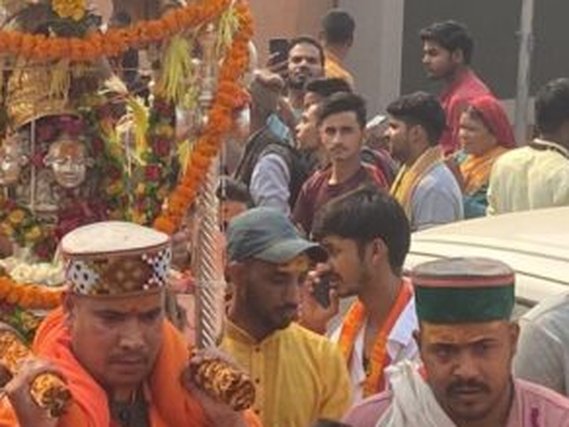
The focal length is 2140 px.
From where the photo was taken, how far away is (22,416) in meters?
5.04

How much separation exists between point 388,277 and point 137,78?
3.28m

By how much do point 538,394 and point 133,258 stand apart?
1.06 m

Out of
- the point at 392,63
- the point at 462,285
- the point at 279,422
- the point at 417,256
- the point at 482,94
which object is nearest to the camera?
the point at 462,285

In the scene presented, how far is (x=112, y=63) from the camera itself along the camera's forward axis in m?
8.43

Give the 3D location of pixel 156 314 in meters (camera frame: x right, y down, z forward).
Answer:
(-0.32, 0.25, 5.35)

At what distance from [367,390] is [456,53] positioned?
18.9 feet

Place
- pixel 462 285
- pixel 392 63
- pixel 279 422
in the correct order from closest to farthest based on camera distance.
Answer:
pixel 462 285 → pixel 279 422 → pixel 392 63

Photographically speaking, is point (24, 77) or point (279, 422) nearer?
point (279, 422)

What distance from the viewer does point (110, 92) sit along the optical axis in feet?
26.2

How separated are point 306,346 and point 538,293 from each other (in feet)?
2.78

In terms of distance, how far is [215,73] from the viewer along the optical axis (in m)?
7.83

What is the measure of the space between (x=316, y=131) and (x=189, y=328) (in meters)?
3.06

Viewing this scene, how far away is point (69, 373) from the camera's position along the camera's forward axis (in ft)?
17.1

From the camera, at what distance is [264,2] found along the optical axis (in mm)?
25757

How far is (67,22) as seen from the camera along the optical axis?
7.56 meters

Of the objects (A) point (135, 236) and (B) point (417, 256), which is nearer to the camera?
(A) point (135, 236)

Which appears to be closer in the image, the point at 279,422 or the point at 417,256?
the point at 279,422

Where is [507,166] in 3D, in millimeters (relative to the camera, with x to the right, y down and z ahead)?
(987, -208, 9521)

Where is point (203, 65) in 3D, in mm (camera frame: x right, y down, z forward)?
(-294, -540, 7782)

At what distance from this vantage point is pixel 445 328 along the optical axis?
490 centimetres

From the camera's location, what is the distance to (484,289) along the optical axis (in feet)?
16.1

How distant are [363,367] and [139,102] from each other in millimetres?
1990
